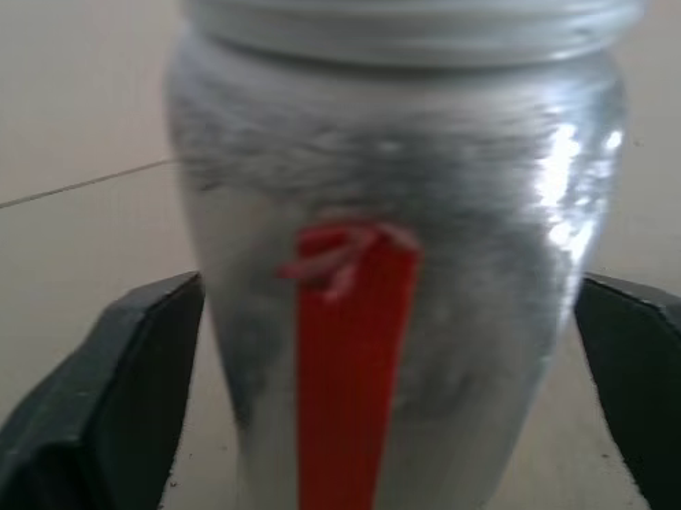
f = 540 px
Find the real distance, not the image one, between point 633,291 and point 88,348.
3.1 inches.
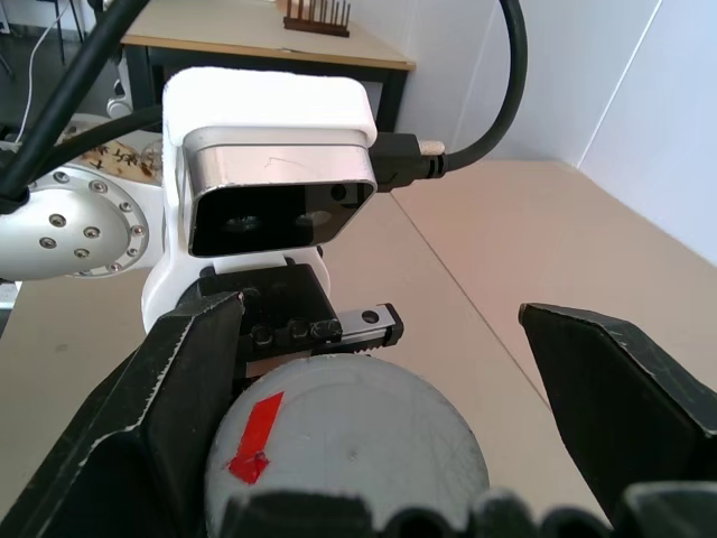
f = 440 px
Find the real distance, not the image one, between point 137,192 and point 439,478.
6.5 inches.
